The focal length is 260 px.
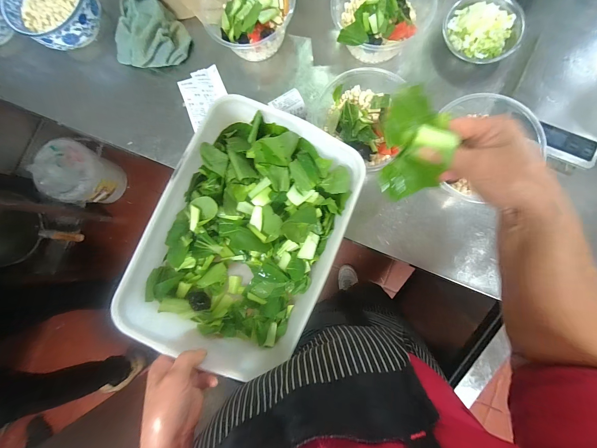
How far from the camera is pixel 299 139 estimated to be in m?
0.36

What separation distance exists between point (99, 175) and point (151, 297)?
3.700 feet

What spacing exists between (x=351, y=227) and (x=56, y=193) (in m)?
1.26

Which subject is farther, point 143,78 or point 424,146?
point 143,78

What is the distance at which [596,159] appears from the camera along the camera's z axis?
424mm

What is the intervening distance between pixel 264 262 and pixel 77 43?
604mm

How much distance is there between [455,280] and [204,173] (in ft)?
1.47

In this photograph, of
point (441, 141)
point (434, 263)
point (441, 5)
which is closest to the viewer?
point (441, 141)

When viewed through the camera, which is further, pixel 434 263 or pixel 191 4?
pixel 191 4

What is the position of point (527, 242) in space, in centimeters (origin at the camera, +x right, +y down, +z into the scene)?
(20.7, 1.7, 23.5)

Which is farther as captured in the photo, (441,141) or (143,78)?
(143,78)

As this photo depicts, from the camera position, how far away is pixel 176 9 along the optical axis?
538mm

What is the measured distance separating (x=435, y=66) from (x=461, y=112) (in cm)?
11.4

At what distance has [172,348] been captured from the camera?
0.32 m

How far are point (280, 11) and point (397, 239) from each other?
46.3 centimetres

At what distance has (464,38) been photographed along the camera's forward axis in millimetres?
452

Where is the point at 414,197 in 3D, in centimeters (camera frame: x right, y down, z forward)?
(20.9, -4.7, 46.7)

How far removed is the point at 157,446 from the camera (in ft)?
0.83

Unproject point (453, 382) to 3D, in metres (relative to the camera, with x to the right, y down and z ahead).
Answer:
(0.295, 0.303, 0.495)

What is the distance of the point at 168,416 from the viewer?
0.26m

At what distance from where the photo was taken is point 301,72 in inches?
20.43

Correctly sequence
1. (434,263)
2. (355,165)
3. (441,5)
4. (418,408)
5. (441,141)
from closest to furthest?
(418,408), (441,141), (355,165), (434,263), (441,5)

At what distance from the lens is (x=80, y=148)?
1.10 meters
